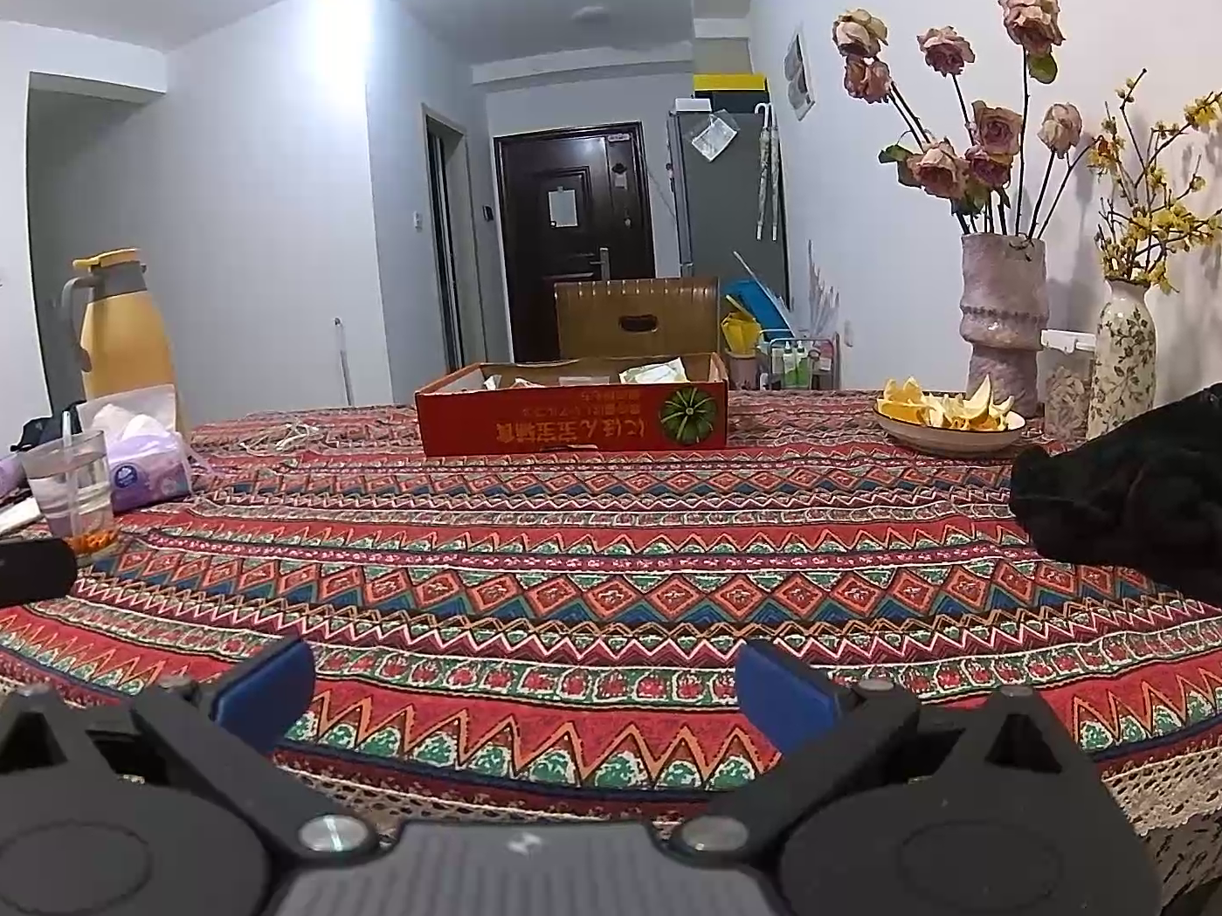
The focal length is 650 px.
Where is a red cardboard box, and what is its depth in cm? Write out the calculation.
Location: (586, 409)
Opposite edges: (418, 412), (727, 400)
Apparent size = √((727 - 418)² + (412 - 400)²) = 309 px
Physical size ≈ 32.1 cm
Distance from the camera = focal length · physical size / apparent size = 650 · 32.1 / 309 = 67.5 cm
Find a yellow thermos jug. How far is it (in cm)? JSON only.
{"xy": [120, 347], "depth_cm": 71.2}
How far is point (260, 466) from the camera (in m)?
0.736
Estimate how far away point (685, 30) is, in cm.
358.5
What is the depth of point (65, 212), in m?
3.222
